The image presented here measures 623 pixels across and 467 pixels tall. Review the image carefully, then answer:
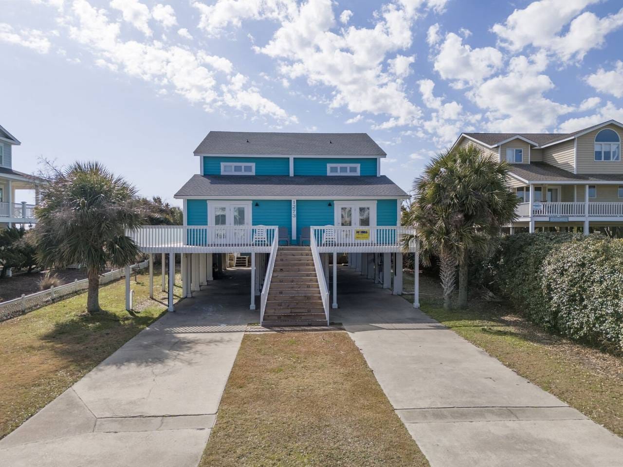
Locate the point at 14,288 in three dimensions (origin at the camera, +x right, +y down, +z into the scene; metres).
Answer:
(-14.31, 2.64, 17.61)

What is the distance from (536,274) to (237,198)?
12.2 m

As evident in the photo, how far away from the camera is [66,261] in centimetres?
1245

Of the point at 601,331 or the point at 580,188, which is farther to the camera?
the point at 580,188

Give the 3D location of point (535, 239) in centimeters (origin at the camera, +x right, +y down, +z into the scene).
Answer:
(758, 19, 1240)

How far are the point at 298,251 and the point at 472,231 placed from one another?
22.8ft

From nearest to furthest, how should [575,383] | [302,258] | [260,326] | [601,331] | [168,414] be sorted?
[168,414] < [575,383] < [601,331] < [260,326] < [302,258]

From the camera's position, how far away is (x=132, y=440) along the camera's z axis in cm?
539

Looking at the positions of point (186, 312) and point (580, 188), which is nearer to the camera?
point (186, 312)

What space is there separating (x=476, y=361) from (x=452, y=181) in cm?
668

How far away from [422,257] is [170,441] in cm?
1181

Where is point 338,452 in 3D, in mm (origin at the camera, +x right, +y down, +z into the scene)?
(378, 3011, 5031)

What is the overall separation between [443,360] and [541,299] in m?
4.64

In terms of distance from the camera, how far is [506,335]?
35.6ft

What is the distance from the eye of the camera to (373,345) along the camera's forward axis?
32.9 feet

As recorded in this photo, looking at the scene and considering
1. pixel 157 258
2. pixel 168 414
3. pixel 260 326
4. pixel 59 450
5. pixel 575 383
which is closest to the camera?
pixel 59 450

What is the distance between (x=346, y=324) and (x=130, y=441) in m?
7.92

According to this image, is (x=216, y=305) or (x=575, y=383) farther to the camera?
(x=216, y=305)

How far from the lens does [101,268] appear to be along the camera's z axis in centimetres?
1252

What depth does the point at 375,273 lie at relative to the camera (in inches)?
848

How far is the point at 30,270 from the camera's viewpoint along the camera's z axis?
22125 millimetres

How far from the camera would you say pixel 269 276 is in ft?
44.1

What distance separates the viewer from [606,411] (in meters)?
6.18
